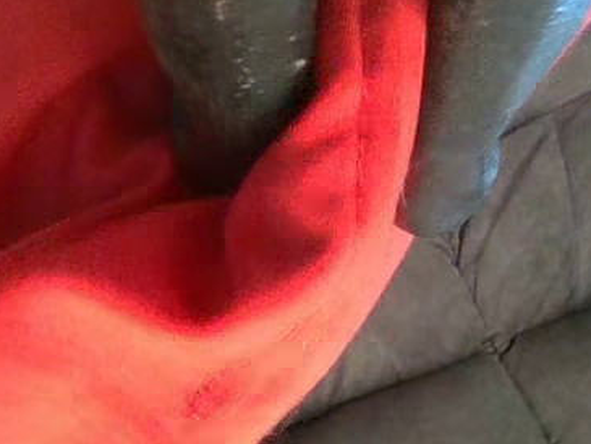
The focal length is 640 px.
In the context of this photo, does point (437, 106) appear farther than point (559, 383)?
No

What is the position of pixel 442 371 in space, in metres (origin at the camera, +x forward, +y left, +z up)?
(0.610, -0.139, -0.142)

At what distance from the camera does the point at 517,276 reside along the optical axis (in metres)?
0.640

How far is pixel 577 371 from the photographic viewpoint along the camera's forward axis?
1.953 ft

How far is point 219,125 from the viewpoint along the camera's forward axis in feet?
0.204

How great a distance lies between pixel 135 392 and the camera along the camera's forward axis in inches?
2.48

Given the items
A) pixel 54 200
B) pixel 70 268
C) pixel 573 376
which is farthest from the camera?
pixel 573 376

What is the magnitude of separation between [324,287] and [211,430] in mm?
21

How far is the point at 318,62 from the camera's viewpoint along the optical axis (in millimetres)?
60

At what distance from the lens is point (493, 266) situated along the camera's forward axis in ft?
2.109

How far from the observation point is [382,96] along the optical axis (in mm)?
60

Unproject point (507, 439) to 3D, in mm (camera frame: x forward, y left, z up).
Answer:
(569, -188, -193)

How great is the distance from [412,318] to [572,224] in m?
0.190

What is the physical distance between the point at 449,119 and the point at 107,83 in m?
0.047

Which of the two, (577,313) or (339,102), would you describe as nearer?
(339,102)

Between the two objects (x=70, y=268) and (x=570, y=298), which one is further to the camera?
(x=570, y=298)

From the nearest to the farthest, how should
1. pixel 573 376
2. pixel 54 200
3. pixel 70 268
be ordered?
pixel 70 268, pixel 54 200, pixel 573 376

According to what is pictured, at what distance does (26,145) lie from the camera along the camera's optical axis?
8.6 centimetres

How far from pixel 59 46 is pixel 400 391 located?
21.72 inches

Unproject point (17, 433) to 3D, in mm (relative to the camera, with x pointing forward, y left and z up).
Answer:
(63, 28, -21)

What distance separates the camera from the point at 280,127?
2.46 inches

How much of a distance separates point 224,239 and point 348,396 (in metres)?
0.556

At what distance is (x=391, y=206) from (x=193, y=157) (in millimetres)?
22
